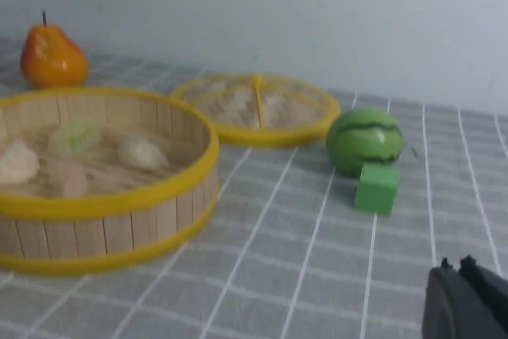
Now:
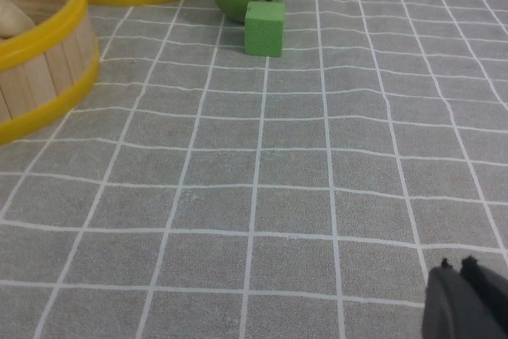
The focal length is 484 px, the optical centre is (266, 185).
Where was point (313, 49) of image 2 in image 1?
[423, 215]
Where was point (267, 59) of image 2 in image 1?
[375, 215]
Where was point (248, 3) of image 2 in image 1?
[363, 164]
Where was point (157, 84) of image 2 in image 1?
[267, 229]
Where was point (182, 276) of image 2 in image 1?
out of view
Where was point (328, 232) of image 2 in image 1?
out of view
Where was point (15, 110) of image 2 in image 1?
[139, 241]
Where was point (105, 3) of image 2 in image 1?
[228, 143]
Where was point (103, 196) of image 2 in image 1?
out of view
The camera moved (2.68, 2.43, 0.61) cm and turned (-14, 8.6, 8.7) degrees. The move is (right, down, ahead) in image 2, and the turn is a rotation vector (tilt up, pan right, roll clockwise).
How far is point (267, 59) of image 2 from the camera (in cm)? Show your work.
In image 1: (375, 215)
Lens distortion: small
Corrected for the turn = (375, 215) rotated by (14, -8.6, -8.7) degrees = (296, 85)
Parallax in x = 296 - 267 = 29 px
Pixels from centre = 296 - 266 = 30 px
Depth = (focal length · move right - pixels from centre · move ahead) / parallax = (484 · 2.68 - 30 · 0.61) / 29 = (1297.12 - 18.3) / 29 = 1278.82 / 29 = 44.1 cm
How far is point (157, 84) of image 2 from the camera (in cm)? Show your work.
In image 1: (267, 229)
Lens distortion: small
Corrected for the turn = (267, 229) rotated by (14, -8.6, -8.7) degrees = (191, 115)
Parallax in x = 191 - 157 = 34 px
Pixels from centre = 191 - 266 = -75 px
Depth = (focal length · move right - pixels from centre · move ahead) / parallax = (484 · 2.68 - (-75) · 0.61) / 34 = (1297.12 - (-45.75)) / 34 = 1342.87 / 34 = 39.5 cm
